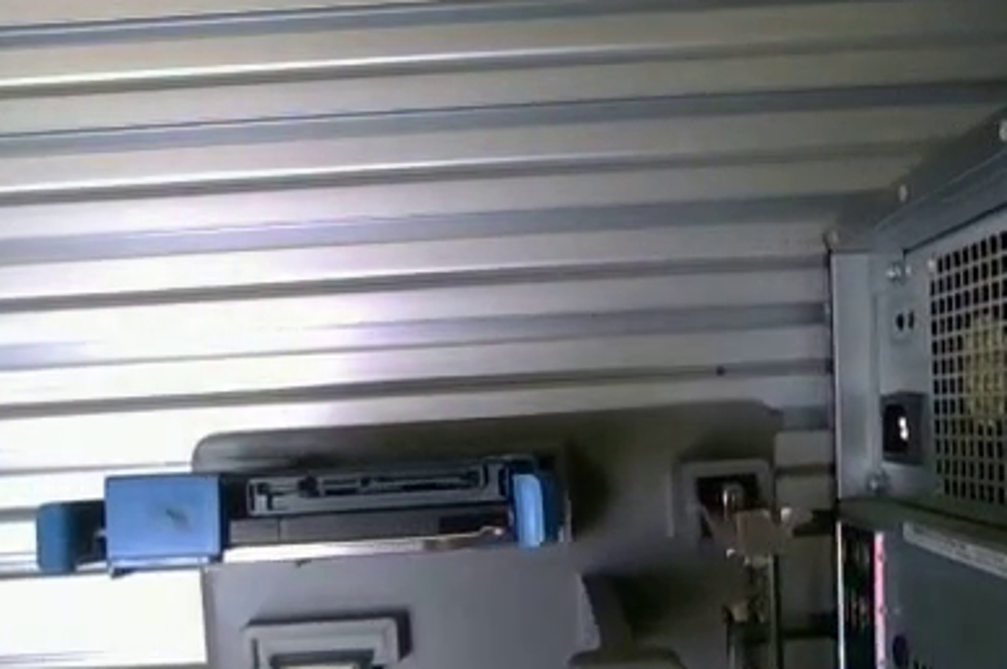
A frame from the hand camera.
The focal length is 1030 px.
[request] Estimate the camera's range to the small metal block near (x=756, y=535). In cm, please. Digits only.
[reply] 26.3
